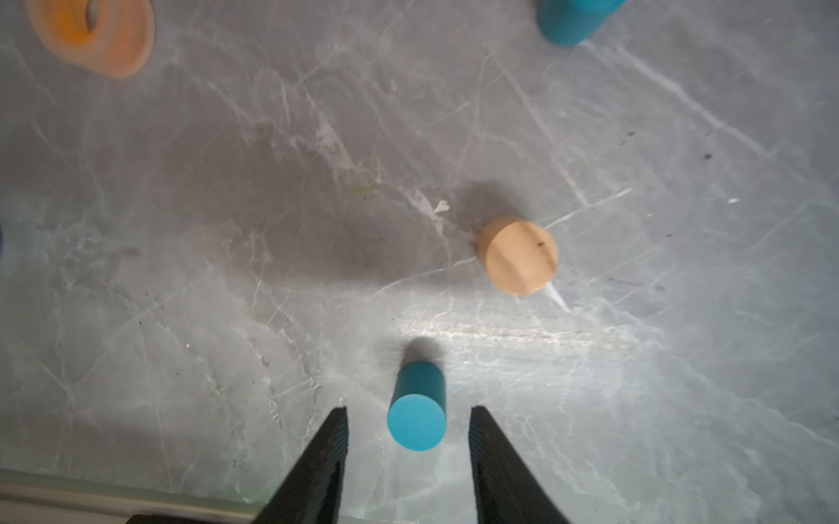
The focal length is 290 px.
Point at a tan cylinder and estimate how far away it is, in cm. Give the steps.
Position in the image: (518, 254)
Endpoints: (486, 271), (551, 235)
Size in the image = √((551 − 486)² + (271 − 235)²) = 74 px
True size ≈ 3.0 cm
Depth = focal length × true size ÷ size in the image = 290 × 3.0 ÷ 74 = 11.8 cm
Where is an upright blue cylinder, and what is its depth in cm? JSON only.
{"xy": [415, 418], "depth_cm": 14.7}
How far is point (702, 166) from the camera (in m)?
0.14
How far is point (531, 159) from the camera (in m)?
0.15
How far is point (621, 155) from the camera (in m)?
0.14
